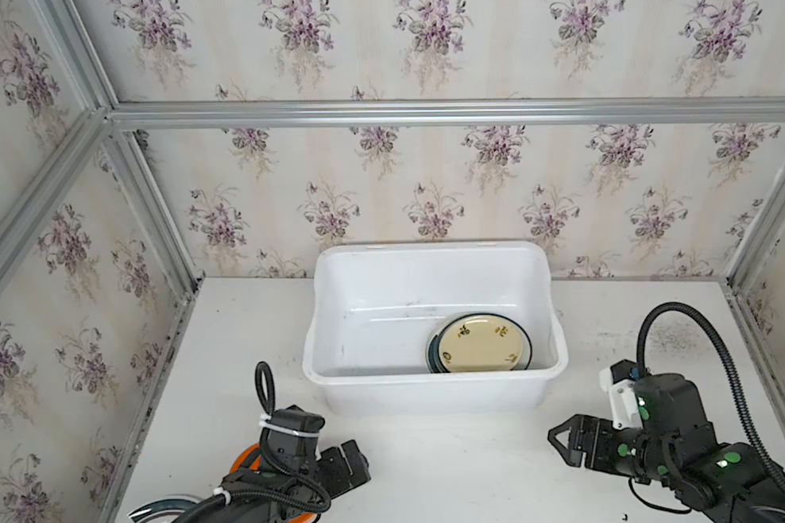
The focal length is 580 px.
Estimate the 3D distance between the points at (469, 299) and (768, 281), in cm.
62.7
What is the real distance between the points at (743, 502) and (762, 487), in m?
0.03
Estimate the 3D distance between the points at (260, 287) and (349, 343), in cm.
28.1
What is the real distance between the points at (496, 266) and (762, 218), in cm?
55.8
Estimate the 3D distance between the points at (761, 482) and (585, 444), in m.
0.22
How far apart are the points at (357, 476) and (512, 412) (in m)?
0.31
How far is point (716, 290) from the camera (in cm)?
124.2
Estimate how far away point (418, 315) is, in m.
1.17
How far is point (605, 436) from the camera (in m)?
0.72
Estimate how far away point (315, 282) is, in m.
1.03
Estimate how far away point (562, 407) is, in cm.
102.7
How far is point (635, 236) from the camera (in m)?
1.23
